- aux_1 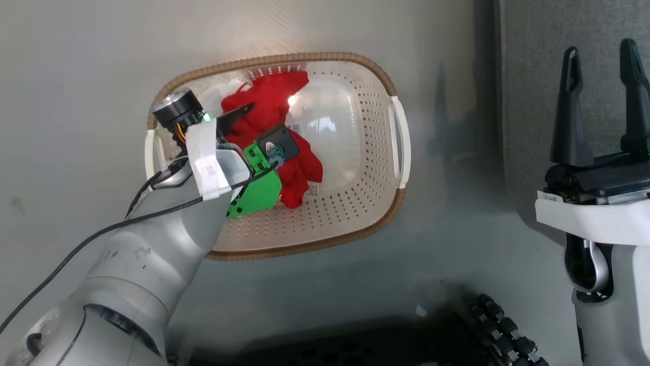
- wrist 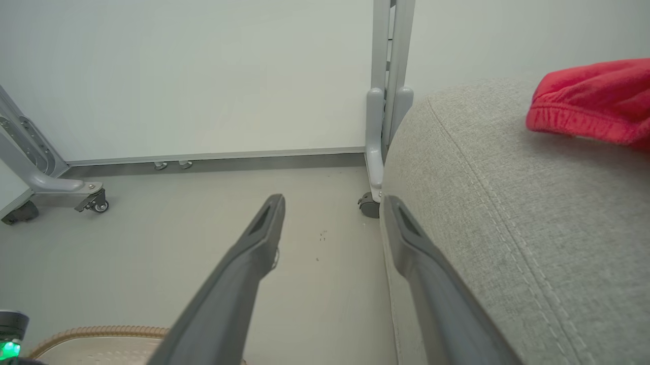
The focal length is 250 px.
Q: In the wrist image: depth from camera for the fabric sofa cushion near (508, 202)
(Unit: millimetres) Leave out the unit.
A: 158
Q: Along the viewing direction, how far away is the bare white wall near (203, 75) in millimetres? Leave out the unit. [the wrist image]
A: 573
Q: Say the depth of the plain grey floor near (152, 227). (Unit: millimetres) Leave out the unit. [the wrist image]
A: 617
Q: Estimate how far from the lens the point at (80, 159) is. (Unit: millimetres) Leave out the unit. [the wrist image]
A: 735
